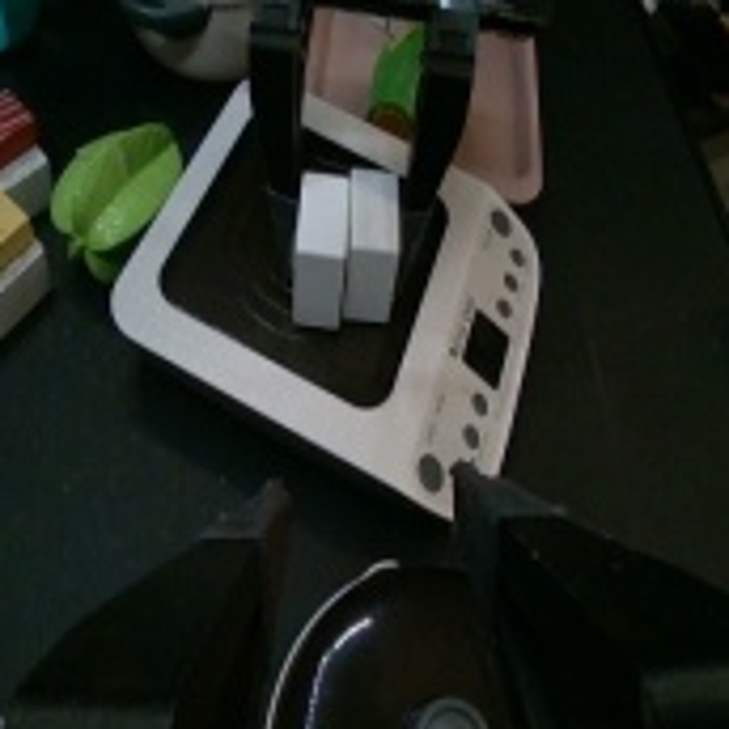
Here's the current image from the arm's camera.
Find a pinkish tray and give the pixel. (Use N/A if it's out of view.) [493, 86]
